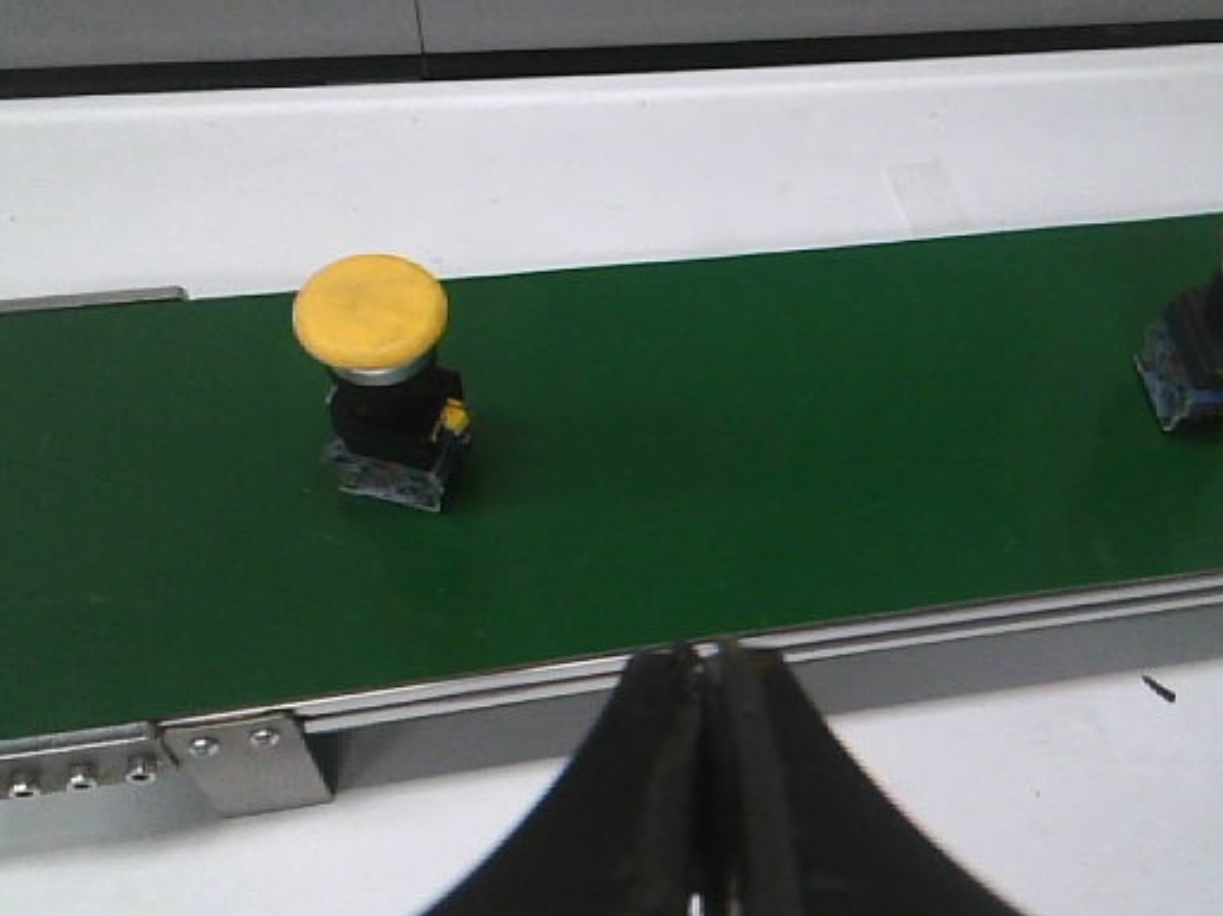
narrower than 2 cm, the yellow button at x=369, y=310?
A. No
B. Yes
A

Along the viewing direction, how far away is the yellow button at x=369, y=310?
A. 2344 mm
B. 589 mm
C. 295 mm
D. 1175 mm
C

